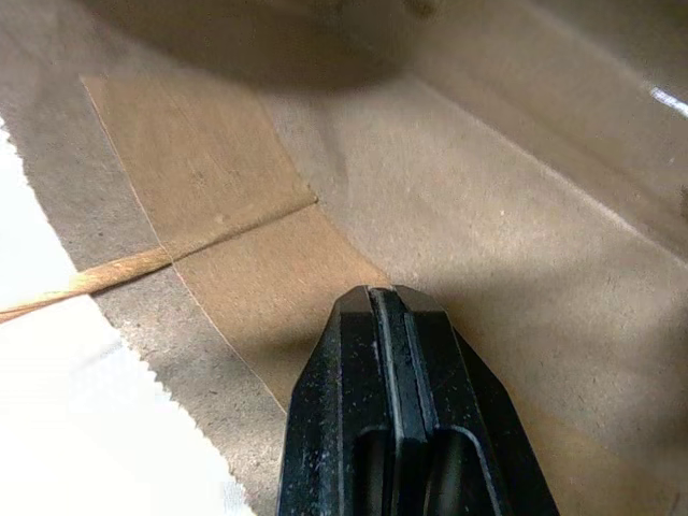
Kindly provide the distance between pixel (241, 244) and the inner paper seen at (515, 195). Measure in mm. 78 millimetres
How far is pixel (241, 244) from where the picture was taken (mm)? 104 millimetres
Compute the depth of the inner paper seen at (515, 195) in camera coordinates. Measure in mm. 122 millimetres
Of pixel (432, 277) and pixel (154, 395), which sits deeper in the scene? pixel (432, 277)
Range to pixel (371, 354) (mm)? 69 millimetres
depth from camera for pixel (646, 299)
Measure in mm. 113 millimetres
